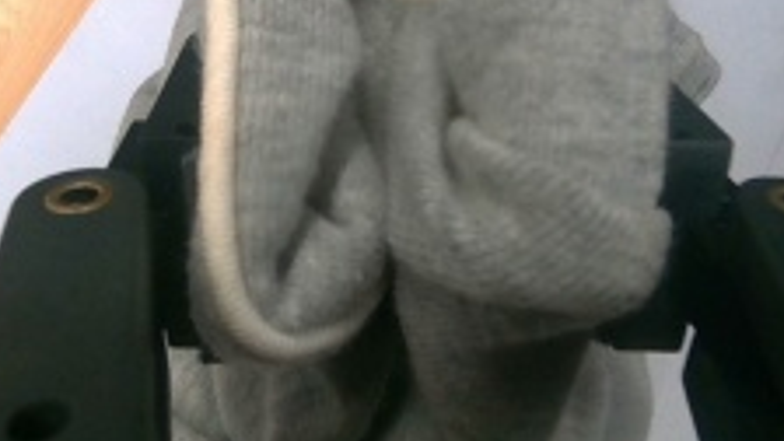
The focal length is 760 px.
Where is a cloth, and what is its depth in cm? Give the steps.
Location: (449, 134)
Edge pixels: (204, 134), (662, 161)
Apparent span = sqrt((662 - 204)^2 + (161 - 134)^2) = 459 px
Real span: about 4.6 cm
Depth = focal length * real span / apparent span = 760 * 4.6 / 459 = 7.6 cm
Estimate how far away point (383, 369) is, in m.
0.092
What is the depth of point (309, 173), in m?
0.080
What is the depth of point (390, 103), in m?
0.083
